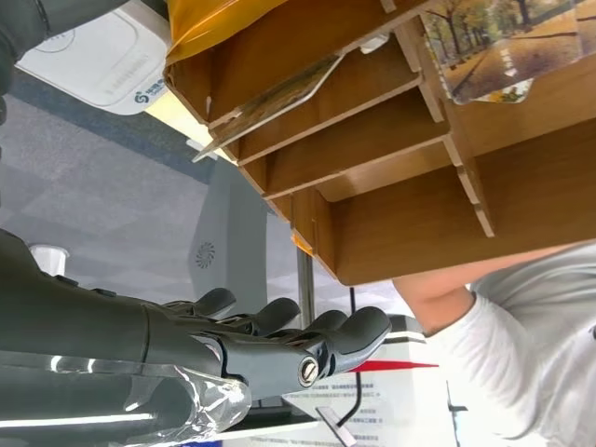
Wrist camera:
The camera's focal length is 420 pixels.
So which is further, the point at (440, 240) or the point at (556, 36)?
The point at (440, 240).
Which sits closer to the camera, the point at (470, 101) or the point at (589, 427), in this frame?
The point at (470, 101).
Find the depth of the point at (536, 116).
9.6 inches.
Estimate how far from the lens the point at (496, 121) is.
9.8 inches.
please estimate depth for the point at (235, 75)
8.3 inches.
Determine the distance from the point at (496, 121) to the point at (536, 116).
0.8 inches.
